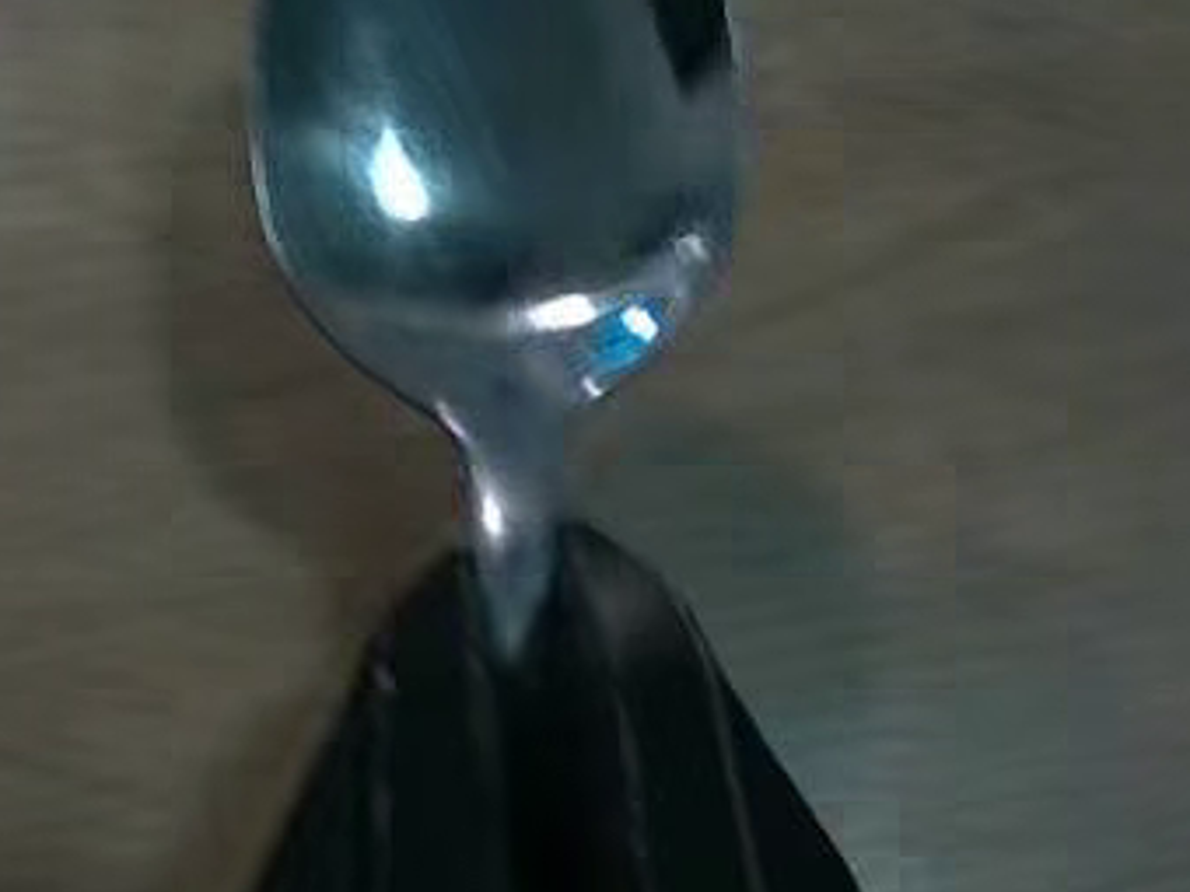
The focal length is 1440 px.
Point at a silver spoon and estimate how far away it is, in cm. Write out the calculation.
Location: (502, 127)
Edges: (253, 143), (740, 143)
Size in pixels = 740 - 253 = 487 px
Real size ≈ 3.7 cm
Depth = focal length * real size / size in pixels = 1440 * 3.7 / 487 = 10.9 cm
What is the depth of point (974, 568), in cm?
12.1
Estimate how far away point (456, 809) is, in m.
0.073
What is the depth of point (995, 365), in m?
0.129
